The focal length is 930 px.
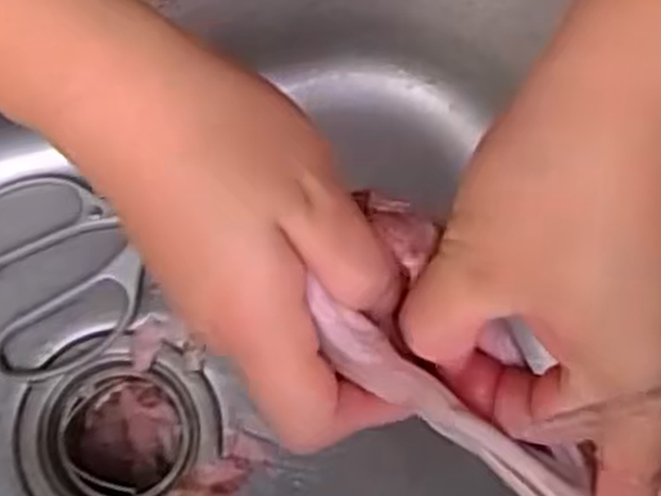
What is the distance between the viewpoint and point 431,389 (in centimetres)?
26.0

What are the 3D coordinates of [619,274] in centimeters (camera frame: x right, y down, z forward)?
(6.8, 0.6, 22.9)

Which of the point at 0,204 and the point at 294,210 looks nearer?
the point at 294,210

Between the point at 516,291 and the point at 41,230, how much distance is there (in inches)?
13.48

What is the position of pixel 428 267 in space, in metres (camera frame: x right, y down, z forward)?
(0.026, 0.005, 0.260)

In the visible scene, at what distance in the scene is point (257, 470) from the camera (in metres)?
0.50

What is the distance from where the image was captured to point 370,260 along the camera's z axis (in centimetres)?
24.6

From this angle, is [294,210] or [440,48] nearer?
[294,210]

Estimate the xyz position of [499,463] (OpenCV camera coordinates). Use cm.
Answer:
(4.9, 6.2, 28.1)

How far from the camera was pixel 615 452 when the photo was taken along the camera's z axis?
270 mm

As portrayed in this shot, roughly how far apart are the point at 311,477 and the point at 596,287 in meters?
0.30

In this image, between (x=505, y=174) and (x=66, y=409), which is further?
(x=66, y=409)

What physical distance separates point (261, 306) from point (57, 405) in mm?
314

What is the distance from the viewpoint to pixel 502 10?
17.95 inches

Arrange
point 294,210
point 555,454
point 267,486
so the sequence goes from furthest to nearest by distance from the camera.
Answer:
1. point 267,486
2. point 555,454
3. point 294,210

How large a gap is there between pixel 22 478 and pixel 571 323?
0.36m

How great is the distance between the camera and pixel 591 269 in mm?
231

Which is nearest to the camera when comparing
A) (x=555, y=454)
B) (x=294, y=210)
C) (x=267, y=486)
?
(x=294, y=210)

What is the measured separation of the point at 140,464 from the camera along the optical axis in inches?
21.74

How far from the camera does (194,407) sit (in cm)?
51.5

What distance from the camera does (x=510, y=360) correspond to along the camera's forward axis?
284 millimetres

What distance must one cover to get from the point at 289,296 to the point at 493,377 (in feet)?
0.24

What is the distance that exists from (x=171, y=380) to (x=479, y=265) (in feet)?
1.00
